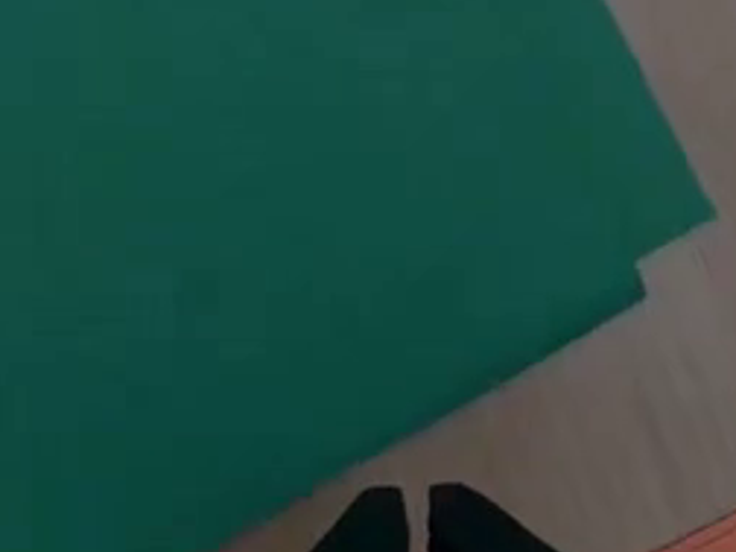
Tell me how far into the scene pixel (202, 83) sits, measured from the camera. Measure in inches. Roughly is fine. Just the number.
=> 5
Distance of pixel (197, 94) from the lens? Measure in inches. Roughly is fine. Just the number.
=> 5
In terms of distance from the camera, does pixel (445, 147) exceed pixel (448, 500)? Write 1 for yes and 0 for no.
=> 1
